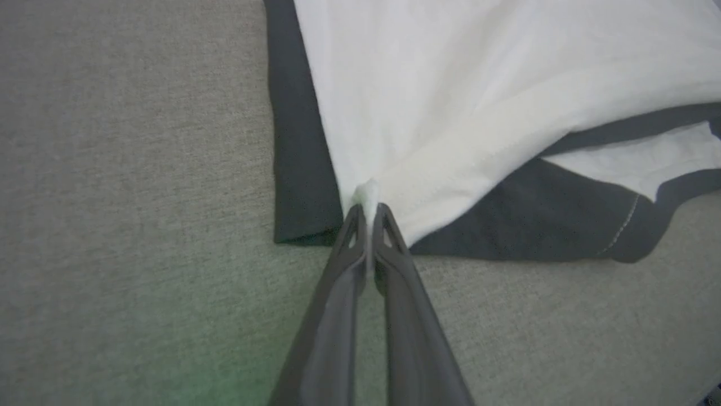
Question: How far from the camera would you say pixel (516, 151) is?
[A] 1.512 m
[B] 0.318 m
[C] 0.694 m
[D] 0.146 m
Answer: D

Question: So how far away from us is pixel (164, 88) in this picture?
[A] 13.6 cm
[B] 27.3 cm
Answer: A

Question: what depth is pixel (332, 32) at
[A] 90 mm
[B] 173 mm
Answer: B

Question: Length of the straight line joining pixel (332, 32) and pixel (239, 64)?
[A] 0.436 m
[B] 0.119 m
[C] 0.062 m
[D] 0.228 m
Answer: C

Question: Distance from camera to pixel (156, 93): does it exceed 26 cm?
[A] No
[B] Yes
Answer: A

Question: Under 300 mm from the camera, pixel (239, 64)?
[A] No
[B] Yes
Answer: B

